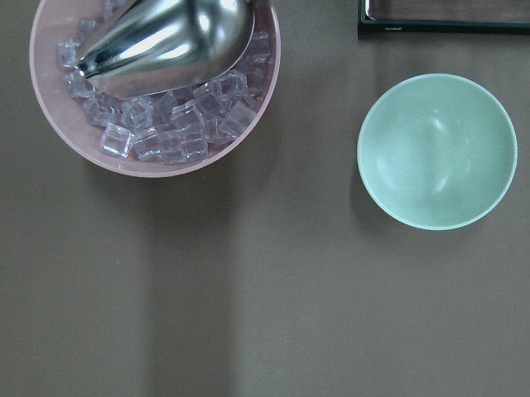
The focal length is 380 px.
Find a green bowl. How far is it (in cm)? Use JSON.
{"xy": [436, 145], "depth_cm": 38.0}
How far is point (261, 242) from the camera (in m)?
0.39
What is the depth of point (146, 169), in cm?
32.3
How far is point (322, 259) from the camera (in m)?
0.39
